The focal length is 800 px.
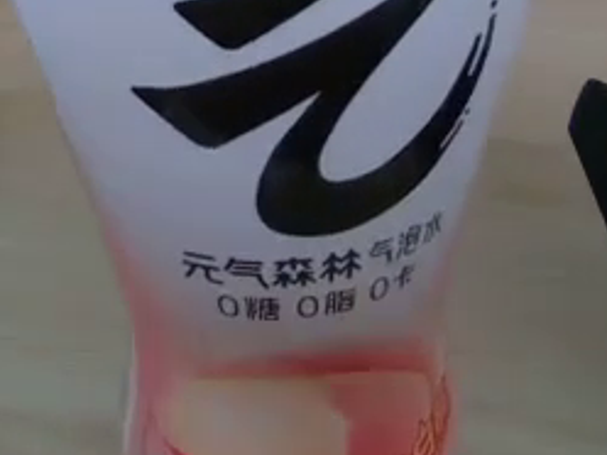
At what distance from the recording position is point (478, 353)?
225mm

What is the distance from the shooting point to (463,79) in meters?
0.083

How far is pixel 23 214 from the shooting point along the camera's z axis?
267mm

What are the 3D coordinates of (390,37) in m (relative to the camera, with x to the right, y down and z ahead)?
(0.008, -0.017, 0.074)

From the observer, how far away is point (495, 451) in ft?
0.668

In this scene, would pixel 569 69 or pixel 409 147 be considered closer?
pixel 409 147

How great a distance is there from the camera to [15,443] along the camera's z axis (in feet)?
0.664

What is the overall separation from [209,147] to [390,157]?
1.9 centimetres

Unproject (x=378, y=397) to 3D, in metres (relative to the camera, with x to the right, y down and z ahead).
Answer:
(0.011, 0.025, 0.123)

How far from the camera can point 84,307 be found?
9.29 inches

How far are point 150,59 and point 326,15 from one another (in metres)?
0.017

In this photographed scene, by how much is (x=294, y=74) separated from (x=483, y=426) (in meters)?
0.155

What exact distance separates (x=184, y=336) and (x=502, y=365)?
131 millimetres

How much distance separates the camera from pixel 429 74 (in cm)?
7.9

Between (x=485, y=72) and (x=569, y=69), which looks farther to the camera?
(x=569, y=69)

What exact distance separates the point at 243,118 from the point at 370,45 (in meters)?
0.014

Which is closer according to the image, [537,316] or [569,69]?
[537,316]

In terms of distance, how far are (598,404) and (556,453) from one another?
0.062ft

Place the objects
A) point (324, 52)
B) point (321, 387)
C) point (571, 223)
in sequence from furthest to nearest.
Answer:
point (571, 223) > point (321, 387) > point (324, 52)

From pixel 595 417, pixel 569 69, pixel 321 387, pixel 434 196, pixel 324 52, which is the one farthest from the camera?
pixel 569 69

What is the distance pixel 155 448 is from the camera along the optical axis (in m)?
0.136

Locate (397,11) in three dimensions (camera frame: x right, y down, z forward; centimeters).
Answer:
(0.8, -1.9, 7.2)

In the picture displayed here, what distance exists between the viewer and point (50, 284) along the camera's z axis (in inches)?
9.56
